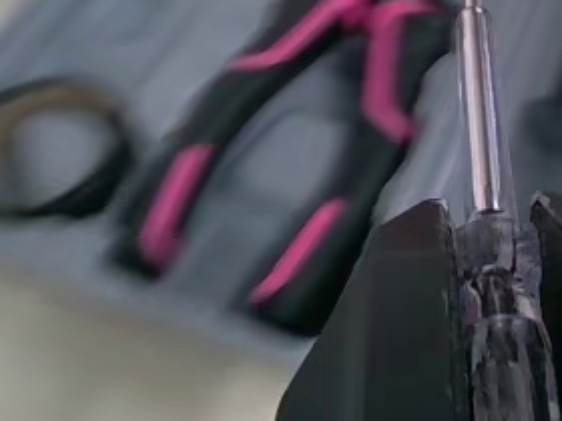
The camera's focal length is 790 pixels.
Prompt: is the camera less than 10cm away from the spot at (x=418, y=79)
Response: No

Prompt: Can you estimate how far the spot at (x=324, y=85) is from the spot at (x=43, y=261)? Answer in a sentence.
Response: The distance from the spot at (x=43, y=261) to the spot at (x=324, y=85) is 7.6cm.

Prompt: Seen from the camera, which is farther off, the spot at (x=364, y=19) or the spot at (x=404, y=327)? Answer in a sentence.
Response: Looking at the spot at (x=364, y=19) and the spot at (x=404, y=327), the one further back is the spot at (x=364, y=19).

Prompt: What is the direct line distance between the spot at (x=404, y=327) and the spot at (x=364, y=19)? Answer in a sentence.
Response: The segment joining the spot at (x=404, y=327) and the spot at (x=364, y=19) has a length of 15.3cm.

